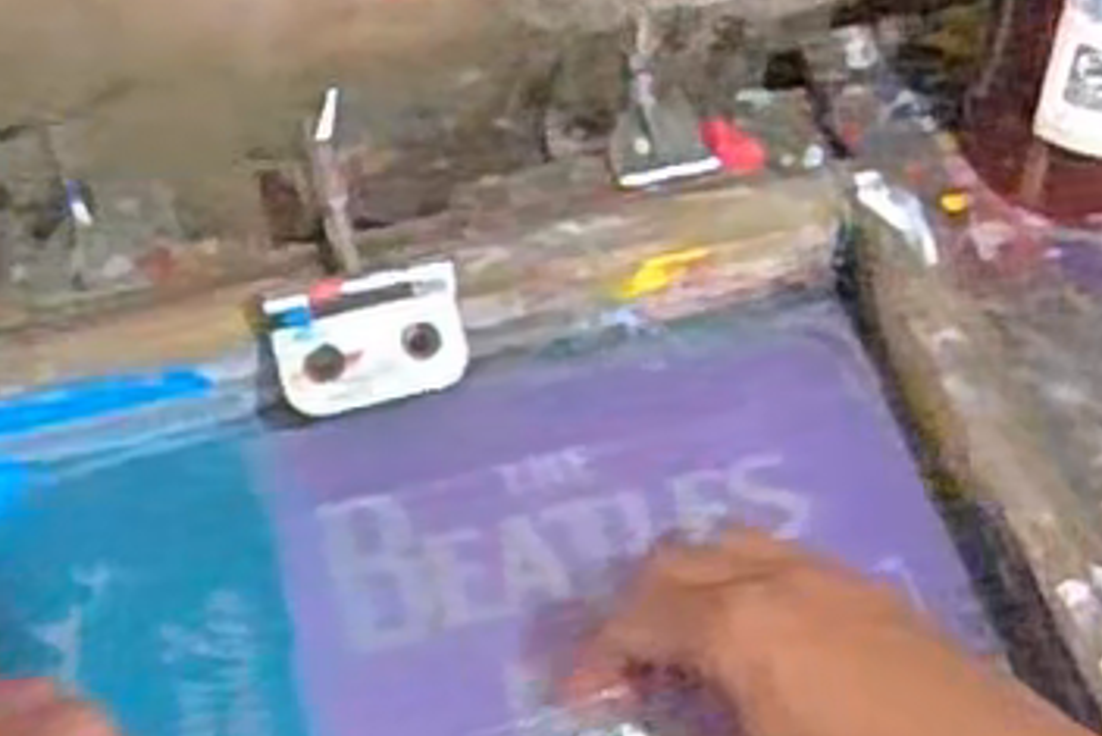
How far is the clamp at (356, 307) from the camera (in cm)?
64.2
